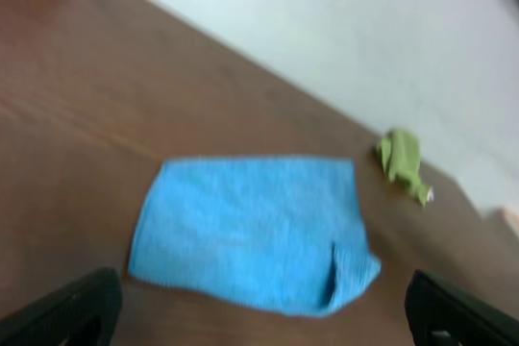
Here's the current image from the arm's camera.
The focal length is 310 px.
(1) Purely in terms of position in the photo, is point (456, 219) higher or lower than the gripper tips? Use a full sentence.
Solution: Point (456, 219) is higher in the photo.
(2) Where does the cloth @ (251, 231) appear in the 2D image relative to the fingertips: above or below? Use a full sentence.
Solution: In the 2D image, the cloth @ (251, 231) is above the fingertips.
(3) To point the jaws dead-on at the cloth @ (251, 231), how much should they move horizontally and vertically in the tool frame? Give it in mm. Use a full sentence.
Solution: The in-plane displacement from the gripper axis to the cloth @ (251, 231) amounts to 10 millimeters left and 124 millimeters down.
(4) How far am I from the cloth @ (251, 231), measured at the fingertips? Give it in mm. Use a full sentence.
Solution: Measured at the fingertips, my distance to the cloth @ (251, 231) is 230 millimeters.
